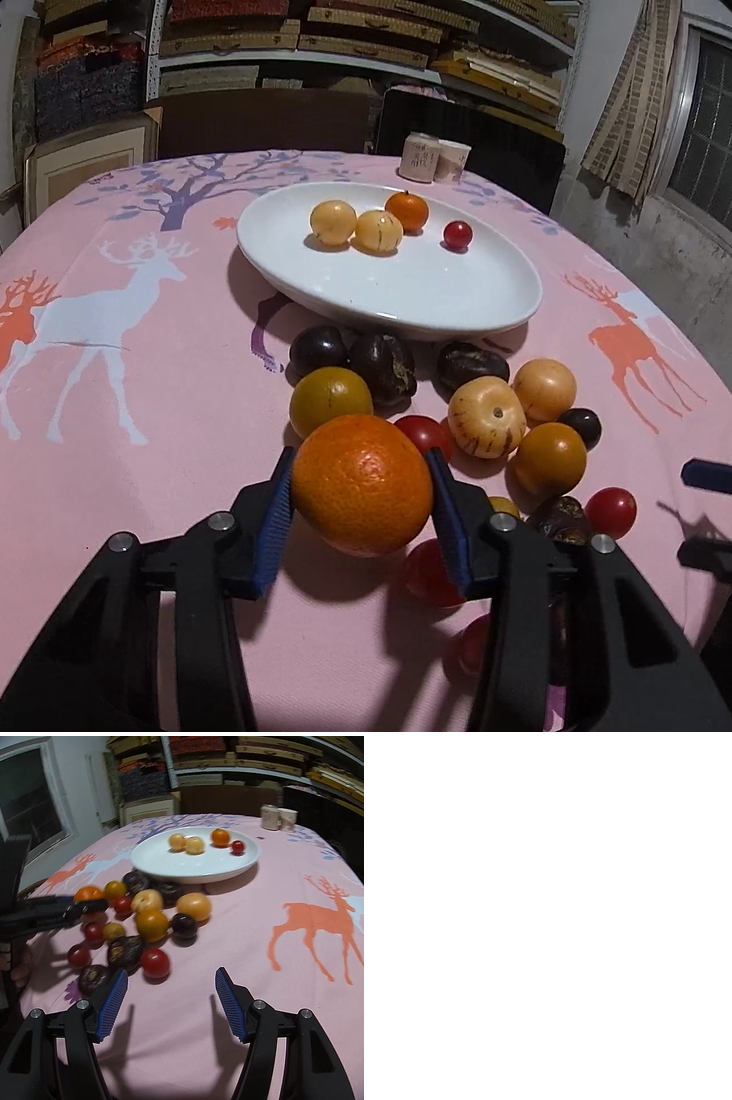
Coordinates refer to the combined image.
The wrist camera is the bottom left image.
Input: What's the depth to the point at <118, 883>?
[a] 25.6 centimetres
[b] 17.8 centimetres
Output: a
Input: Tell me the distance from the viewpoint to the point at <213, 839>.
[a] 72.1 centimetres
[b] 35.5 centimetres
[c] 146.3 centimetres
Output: b
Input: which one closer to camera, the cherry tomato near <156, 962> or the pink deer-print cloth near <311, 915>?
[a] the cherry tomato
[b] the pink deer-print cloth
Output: a
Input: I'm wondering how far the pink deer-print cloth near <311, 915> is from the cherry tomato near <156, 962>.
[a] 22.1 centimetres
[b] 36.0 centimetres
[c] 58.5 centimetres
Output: a
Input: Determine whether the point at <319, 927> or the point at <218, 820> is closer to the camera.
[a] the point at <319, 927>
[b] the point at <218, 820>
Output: a
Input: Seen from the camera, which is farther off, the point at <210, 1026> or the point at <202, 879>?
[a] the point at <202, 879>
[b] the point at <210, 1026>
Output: a
